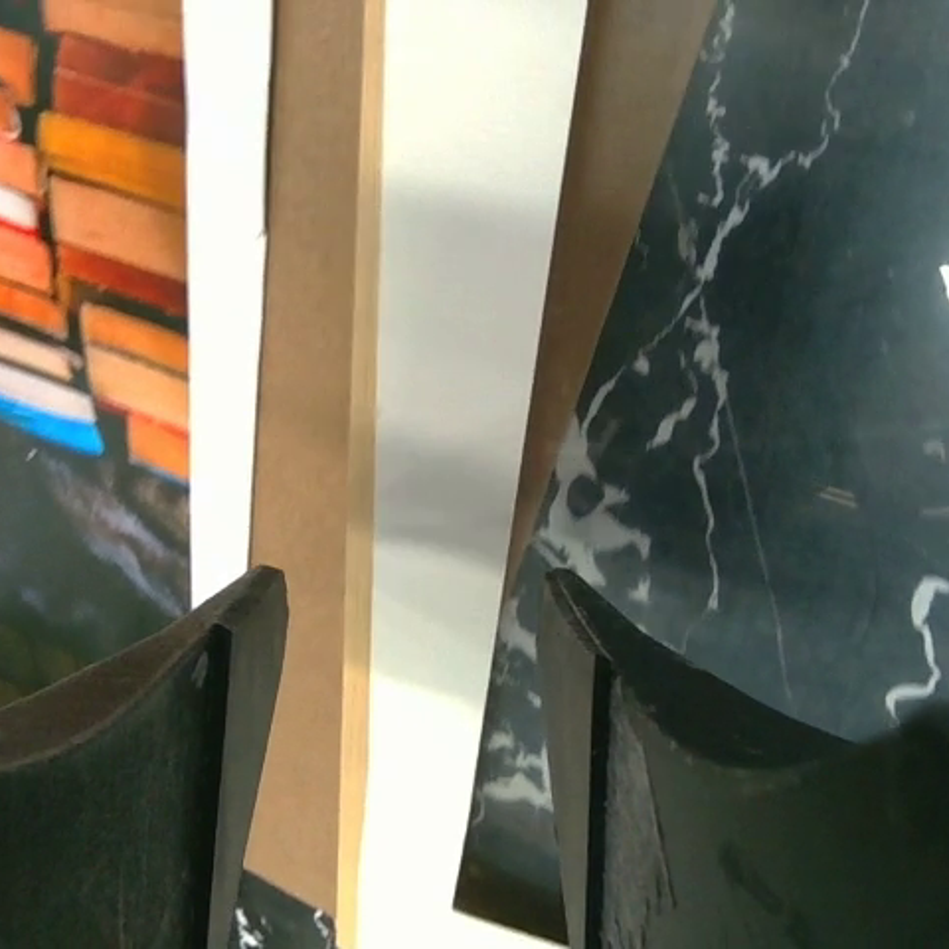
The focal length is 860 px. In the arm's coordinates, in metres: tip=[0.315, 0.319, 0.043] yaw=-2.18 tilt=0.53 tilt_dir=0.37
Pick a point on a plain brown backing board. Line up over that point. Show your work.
Plain brown backing board: at (311, 493)
Where the gripper would land: (459, 515)
Error right in the picture ≈ -0.035 m
Error up in the picture ≈ -0.005 m, after correcting for the viewing angle (in raw pixels, the point is above the landing spot)
Picture right, in the arm's axes = (cos(yaw), sin(yaw)) = (cos(-2.18), sin(-2.18)) = (-0.572, -0.820)
Picture up, in the arm's axes = (-sin(yaw), cos(yaw)) = (0.820, -0.572)
Move = error right × picture right + error up × picture up = -0.035 × (-0.572, -0.820) + (-0.005) × (0.820, -0.572) = (0.016, 0.032) m
Target = tip + move = (0.315, 0.319) + (0.016, 0.032) = (0.331, 0.351) m
Distance to move = √(0.016² + 0.032²) = 0.036 m
Lined up already (within 0.02 m)? 0.036 ≥ 0.02, so no
